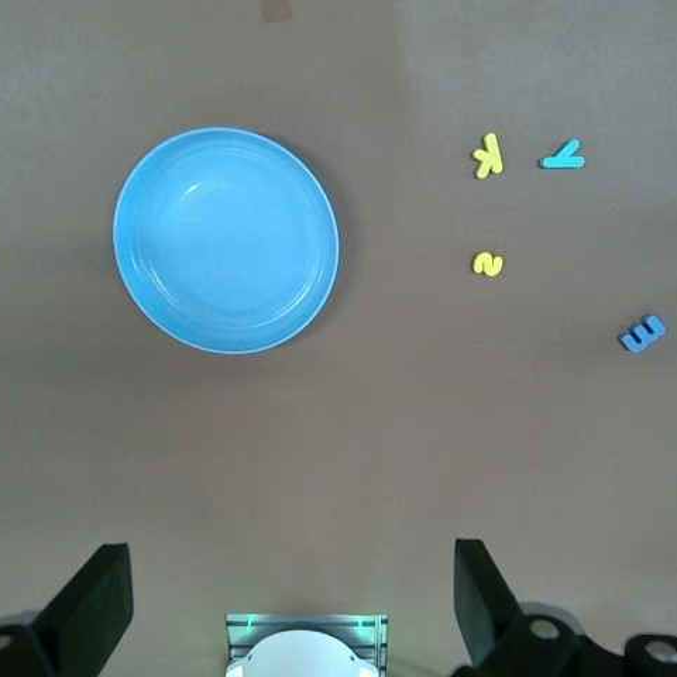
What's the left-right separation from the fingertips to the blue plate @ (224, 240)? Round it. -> 9 centimetres left.
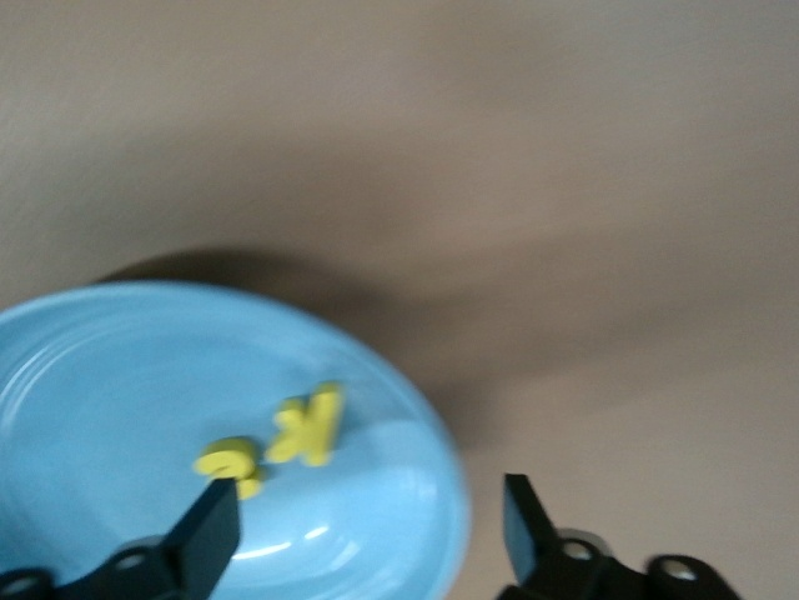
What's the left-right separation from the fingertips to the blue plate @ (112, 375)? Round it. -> 9 centimetres left.
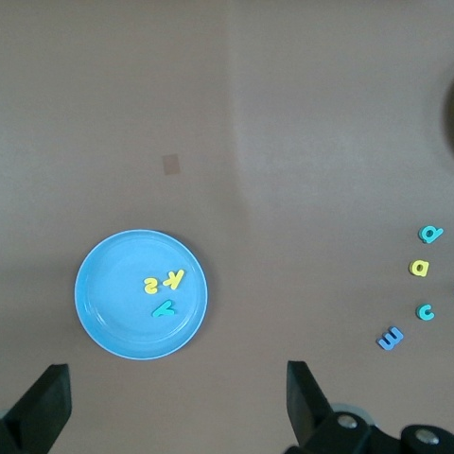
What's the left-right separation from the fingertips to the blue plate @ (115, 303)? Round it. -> 13 centimetres left.
